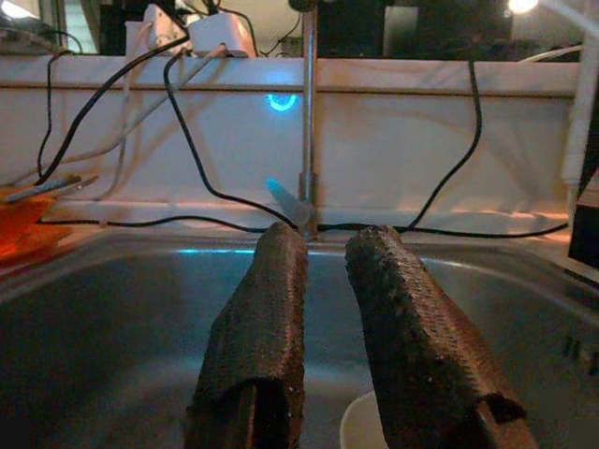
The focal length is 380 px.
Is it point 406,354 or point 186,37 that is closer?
point 406,354

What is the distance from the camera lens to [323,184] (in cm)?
53.8

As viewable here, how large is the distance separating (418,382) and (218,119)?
50.5 centimetres

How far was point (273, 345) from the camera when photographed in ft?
0.197

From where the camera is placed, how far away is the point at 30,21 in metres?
0.512

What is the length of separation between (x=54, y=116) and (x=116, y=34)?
0.155 meters

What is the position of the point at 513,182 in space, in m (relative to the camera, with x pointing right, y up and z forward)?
(0.306, 0.055, 0.525)

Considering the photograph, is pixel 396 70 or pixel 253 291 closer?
pixel 253 291

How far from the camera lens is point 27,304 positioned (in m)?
0.321

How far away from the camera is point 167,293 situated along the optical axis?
0.455 m

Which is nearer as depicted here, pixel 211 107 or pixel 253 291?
pixel 253 291

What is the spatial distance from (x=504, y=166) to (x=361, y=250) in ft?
1.684

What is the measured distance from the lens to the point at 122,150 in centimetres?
53.1

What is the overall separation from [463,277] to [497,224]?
0.152 metres

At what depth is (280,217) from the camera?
523 millimetres

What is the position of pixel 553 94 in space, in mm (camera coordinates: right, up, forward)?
(336, 168, 484)

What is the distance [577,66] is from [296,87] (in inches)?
14.21

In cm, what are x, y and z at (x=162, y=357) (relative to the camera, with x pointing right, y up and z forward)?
(-16.7, -16.7, 45.4)

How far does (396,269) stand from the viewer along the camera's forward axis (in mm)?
77

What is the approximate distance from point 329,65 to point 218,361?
47.9 cm

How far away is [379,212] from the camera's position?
1.767 feet
